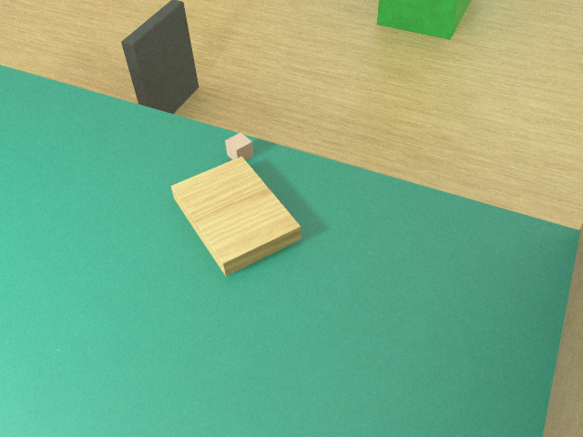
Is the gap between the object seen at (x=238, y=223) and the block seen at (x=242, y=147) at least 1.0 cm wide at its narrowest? Yep.
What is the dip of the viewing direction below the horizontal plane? 48°.
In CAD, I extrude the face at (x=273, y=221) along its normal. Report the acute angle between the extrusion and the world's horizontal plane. 90°.
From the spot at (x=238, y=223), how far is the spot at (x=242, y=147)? 18.8 cm.
